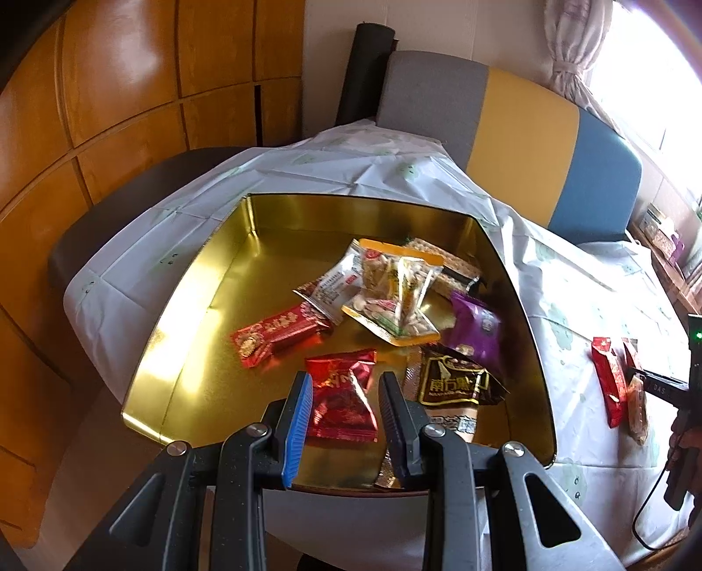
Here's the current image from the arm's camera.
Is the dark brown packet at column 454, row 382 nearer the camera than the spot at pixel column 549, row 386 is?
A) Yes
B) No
A) Yes
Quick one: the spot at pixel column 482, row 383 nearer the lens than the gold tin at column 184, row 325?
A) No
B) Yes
B) Yes
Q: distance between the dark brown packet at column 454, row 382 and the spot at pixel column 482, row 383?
19 millimeters
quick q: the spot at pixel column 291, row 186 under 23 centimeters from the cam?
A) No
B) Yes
A) No
